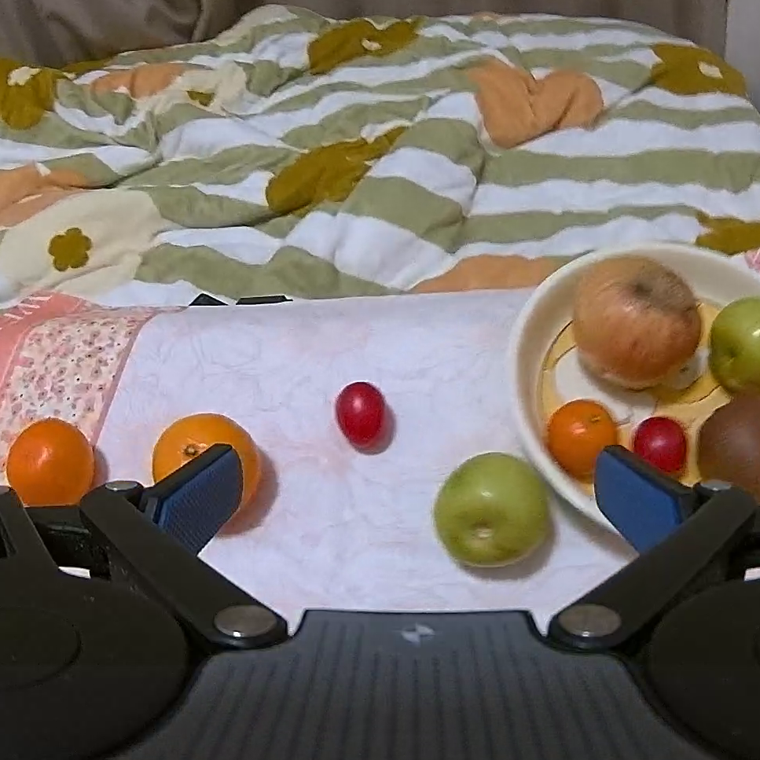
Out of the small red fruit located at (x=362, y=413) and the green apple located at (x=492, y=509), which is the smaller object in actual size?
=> the small red fruit
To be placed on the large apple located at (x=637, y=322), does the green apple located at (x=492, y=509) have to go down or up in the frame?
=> up
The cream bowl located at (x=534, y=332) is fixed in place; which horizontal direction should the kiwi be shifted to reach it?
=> left
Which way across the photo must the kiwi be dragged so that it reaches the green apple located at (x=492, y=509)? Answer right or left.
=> left
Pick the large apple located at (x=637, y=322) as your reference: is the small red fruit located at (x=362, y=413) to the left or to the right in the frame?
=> left
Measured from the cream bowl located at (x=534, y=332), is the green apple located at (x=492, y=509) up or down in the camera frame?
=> down
